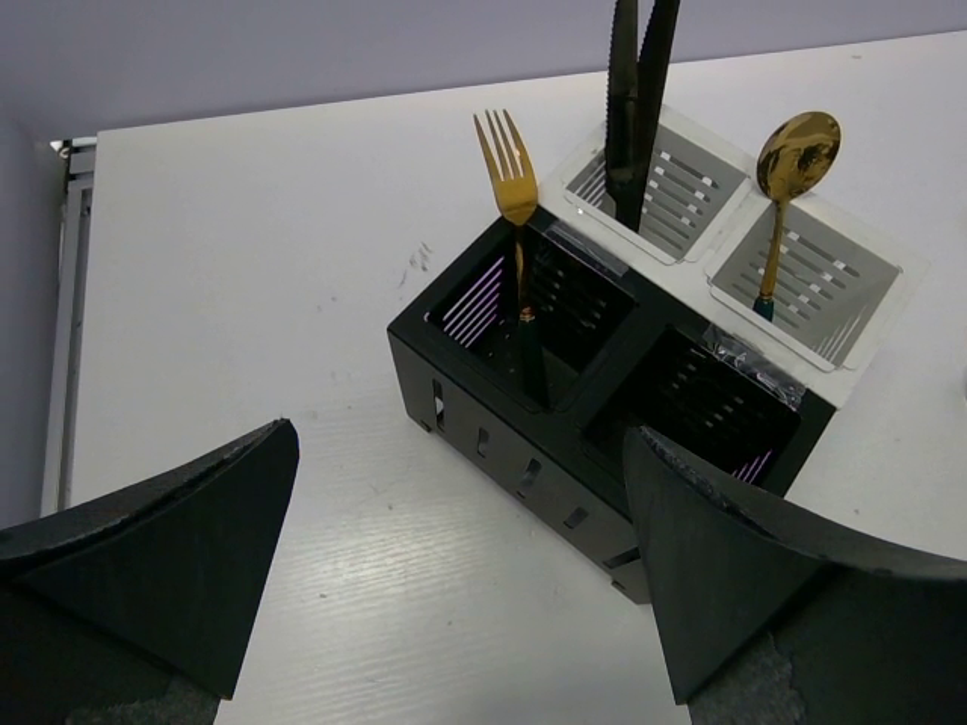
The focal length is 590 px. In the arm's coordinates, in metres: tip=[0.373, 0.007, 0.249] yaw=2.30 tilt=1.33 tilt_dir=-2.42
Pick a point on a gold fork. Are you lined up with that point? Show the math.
Gold fork: pixel (511, 172)
Spot straight below the gripper: (464, 563)
Offset right in the picture: about 0.020 m
Offset up in the picture: about 0.167 m
Picture right, in the arm's axes = (cos(yaw), sin(yaw)) = (cos(2.30), sin(2.30)) = (-0.666, 0.746)
Picture up, in the arm's axes = (-sin(yaw), cos(yaw)) = (-0.746, -0.666)
Move = offset right * picture right + offset up * picture up = 0.020 * (-0.666, 0.746) + 0.167 * (-0.746, -0.666) = (-0.138, -0.096) m
New position = tip + move = (0.373, 0.007) + (-0.138, -0.096) = (0.235, -0.089) m
Length of the move = sqrt((-0.138)^2 + (-0.096)^2) = 0.168 m
Lined up (within 0.02 m)? 0.168 >= 0.02, so no
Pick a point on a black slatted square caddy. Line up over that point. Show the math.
Black slatted square caddy: pixel (629, 361)
Spot straight below the gripper: (464, 563)
Offset right in the picture: about 0.077 m
Offset up in the picture: about 0.076 m
Picture right, in the arm's axes = (cos(yaw), sin(yaw)) = (cos(2.30), sin(2.30)) = (-0.666, 0.746)
Picture up, in the arm's axes = (-sin(yaw), cos(yaw)) = (-0.746, -0.666)
Move = offset right * picture right + offset up * picture up = 0.077 * (-0.666, 0.746) + 0.076 * (-0.746, -0.666) = (-0.108, 0.007) m
New position = tip + move = (0.373, 0.007) + (-0.108, 0.007) = (0.265, 0.014) m
Length of the move = sqrt((-0.108)^2 + 0.007^2) = 0.108 m
Lined up to begin with (within 0.02 m)? 0.108 >= 0.02, so no
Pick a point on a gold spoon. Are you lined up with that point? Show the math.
Gold spoon: pixel (797, 157)
Spot straight below the gripper: (464, 563)
Offset right in the picture: about 0.166 m
Offset up in the picture: about 0.176 m
Picture right, in the arm's axes = (cos(yaw), sin(yaw)) = (cos(2.30), sin(2.30)) = (-0.666, 0.746)
Picture up, in the arm's axes = (-sin(yaw), cos(yaw)) = (-0.746, -0.666)
Move = offset right * picture right + offset up * picture up = 0.166 * (-0.666, 0.746) + 0.176 * (-0.746, -0.666) = (-0.242, 0.007) m
New position = tip + move = (0.373, 0.007) + (-0.242, 0.007) = (0.131, 0.014) m
Length of the move = sqrt((-0.242)^2 + 0.007^2) = 0.242 m
Lined up (within 0.02 m)? 0.242 >= 0.02, so no
